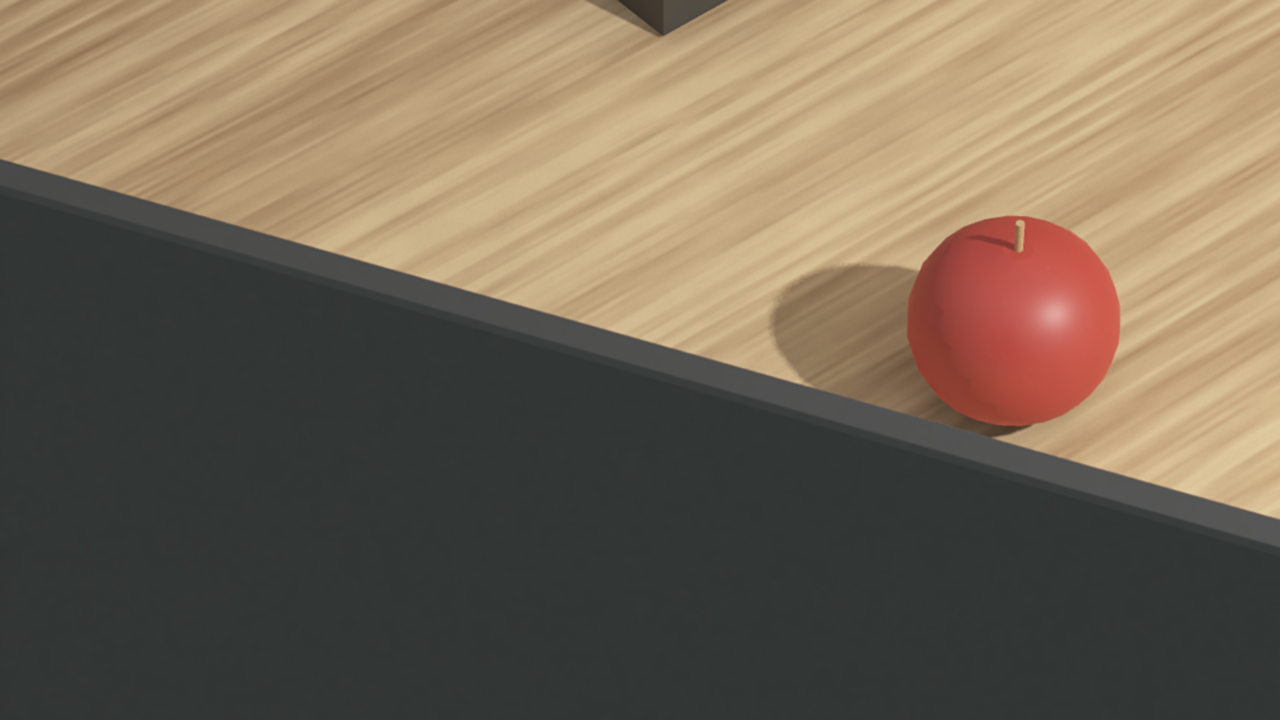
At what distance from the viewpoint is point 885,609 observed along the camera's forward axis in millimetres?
883

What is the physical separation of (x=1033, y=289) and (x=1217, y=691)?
59.6cm

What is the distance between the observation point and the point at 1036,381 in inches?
57.45

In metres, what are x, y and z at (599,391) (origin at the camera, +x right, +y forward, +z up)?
(-0.007, 0.874, -0.005)

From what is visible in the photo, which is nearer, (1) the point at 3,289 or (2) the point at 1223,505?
(2) the point at 1223,505

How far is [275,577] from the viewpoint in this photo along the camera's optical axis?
0.942 m

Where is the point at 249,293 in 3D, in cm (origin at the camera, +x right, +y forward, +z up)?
(-6.8, 89.2, 1.2)

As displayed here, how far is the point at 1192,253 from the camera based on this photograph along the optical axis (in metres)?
1.545

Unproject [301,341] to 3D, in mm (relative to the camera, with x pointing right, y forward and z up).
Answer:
(-59, 895, 3)

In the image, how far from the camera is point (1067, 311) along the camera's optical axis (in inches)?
57.36

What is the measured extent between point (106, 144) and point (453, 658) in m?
0.666

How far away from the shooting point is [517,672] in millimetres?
934

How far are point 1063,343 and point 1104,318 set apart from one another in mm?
17

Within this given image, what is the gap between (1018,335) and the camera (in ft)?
4.769

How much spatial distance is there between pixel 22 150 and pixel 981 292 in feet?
1.027

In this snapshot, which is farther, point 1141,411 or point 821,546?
point 1141,411

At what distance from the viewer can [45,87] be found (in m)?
1.598

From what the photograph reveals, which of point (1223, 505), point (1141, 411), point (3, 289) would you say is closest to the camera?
point (1223, 505)

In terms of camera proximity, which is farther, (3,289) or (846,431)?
(3,289)

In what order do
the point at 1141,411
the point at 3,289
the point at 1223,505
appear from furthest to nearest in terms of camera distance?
the point at 1141,411
the point at 3,289
the point at 1223,505

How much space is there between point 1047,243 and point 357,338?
0.602m

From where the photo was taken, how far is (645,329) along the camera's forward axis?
1.522 m

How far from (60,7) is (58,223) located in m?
0.736
